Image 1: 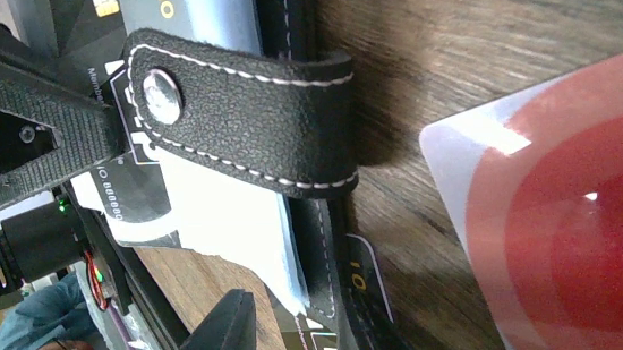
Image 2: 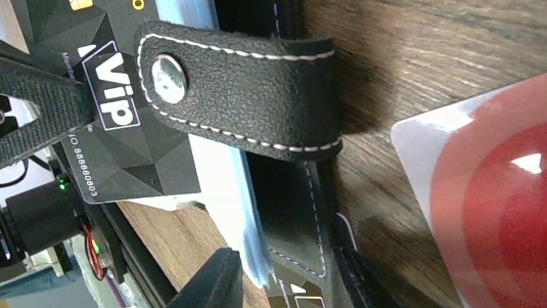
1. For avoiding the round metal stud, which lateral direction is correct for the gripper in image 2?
right
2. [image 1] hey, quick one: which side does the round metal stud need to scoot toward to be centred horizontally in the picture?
right
